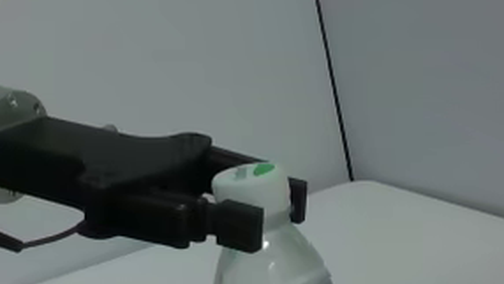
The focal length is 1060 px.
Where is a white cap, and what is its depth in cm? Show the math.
Location: (258, 184)
Edges: (214, 188), (289, 188)
Size in the image = 289 - 214 = 75 px
Real size ≈ 3.2 cm
Depth = focal length × real size / size in the image = 1060 × 3.2 / 75 = 45.2 cm
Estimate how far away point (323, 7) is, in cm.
105.0
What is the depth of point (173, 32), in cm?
99.5
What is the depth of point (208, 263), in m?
0.92
